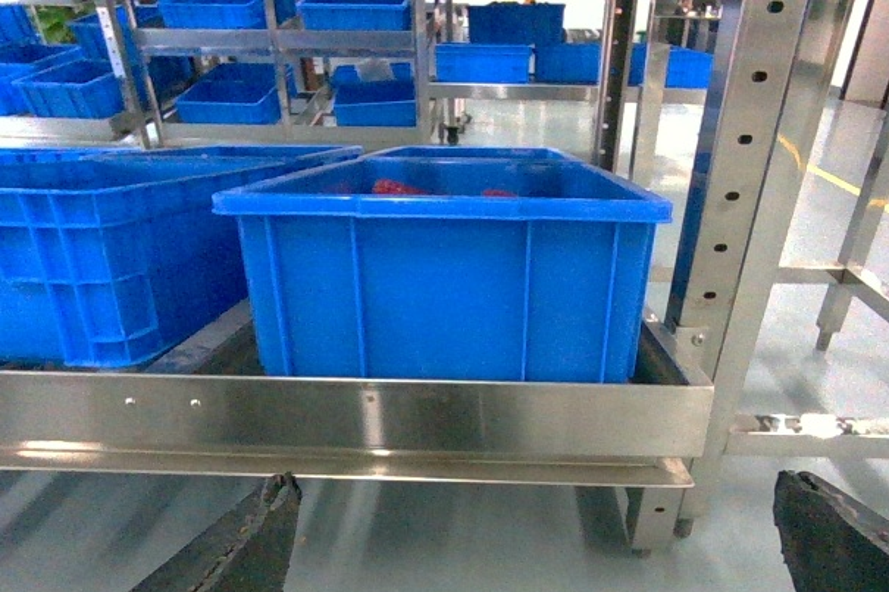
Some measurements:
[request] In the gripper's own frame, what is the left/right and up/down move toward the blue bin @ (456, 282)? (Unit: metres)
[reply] You'd move 0.03 m left and 0.11 m down.
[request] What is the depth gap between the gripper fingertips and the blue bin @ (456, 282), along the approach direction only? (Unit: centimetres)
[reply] I'd say 36 cm.
